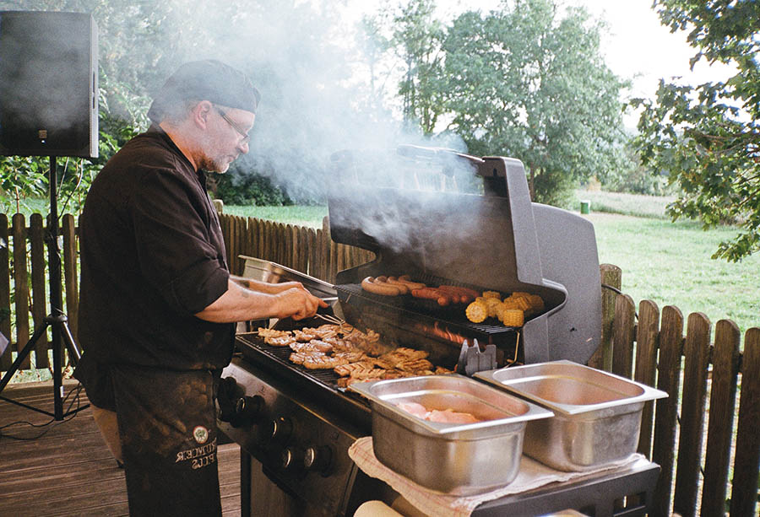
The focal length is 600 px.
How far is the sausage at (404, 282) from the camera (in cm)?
272.5
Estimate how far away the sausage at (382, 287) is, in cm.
264.1
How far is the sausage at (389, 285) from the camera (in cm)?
270.1
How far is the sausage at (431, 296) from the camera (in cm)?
252.1
